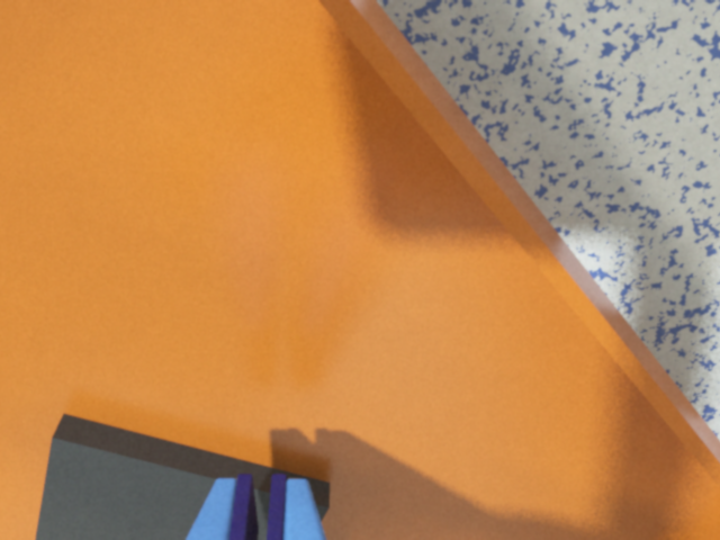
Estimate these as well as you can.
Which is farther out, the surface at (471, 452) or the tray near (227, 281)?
The surface at (471, 452).

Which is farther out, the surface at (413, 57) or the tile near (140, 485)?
The tile near (140, 485).

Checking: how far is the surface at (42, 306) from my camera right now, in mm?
108mm.

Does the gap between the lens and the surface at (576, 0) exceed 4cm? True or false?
True.

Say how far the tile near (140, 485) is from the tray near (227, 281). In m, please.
0.048m.

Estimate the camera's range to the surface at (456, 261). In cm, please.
10.3cm.

